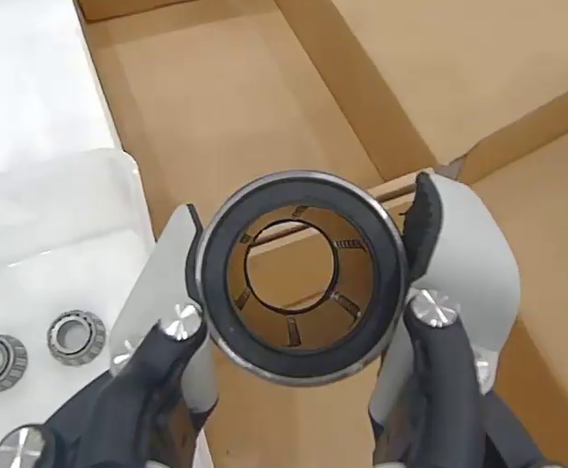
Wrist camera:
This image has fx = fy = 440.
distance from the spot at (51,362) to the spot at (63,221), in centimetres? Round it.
10 centimetres
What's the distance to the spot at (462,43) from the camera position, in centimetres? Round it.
36 centimetres
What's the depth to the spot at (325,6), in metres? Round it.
0.40 metres
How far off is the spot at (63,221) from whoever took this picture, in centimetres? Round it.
32 centimetres
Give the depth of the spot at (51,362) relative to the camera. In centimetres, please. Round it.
32 centimetres
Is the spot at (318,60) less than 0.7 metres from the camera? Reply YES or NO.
YES
